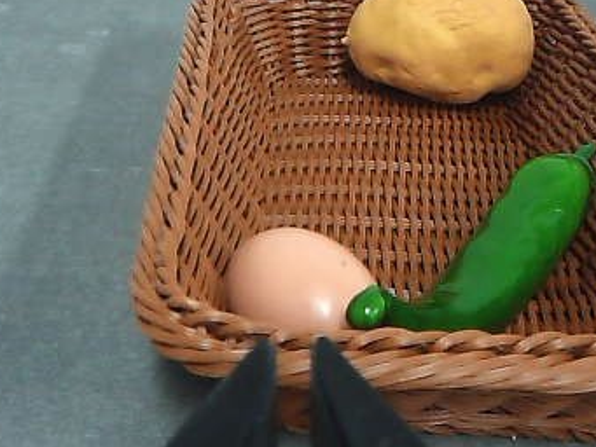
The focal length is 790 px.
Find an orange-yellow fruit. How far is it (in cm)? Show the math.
Location: (439, 34)
Edges: (355, 9), (531, 60)
Size in pixels = sqrt((531 - 355)**2 + (60 - 9)**2) = 183 px
Real size ~ 9.2 cm
Depth = focal length * real size / size in pixels = 790 * 9.2 / 183 = 39.7 cm
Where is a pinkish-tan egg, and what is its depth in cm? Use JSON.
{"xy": [299, 281], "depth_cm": 24.0}
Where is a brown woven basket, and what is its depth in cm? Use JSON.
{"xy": [249, 102], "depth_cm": 38.4}
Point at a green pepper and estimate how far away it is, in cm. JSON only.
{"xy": [504, 247], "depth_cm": 27.9}
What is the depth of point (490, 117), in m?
0.41
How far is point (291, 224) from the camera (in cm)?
33.1
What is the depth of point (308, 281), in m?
0.24
